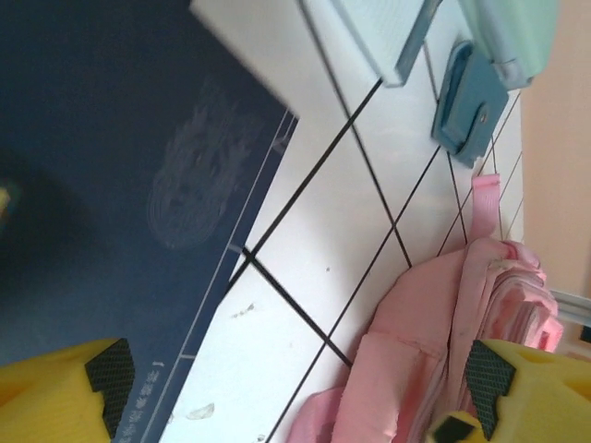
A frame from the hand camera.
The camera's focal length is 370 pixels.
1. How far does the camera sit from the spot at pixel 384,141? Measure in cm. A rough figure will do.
Roughly 24 cm from the viewpoint.
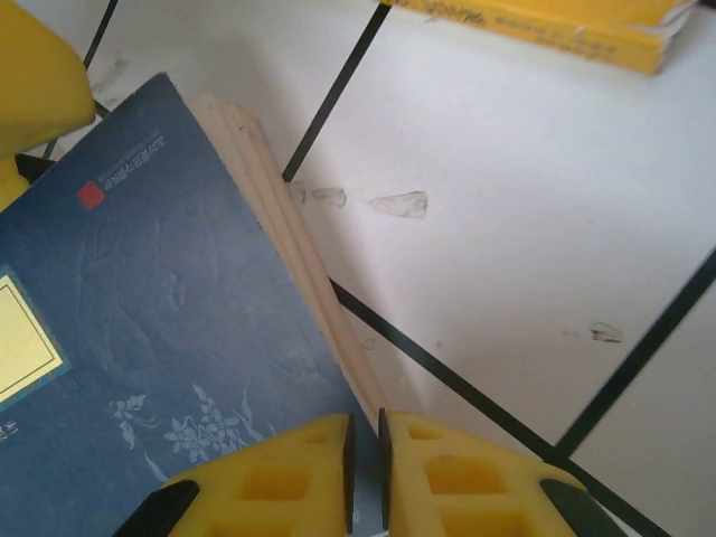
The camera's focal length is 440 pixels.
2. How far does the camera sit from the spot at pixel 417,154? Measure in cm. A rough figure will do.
Roughly 11 cm from the viewpoint.
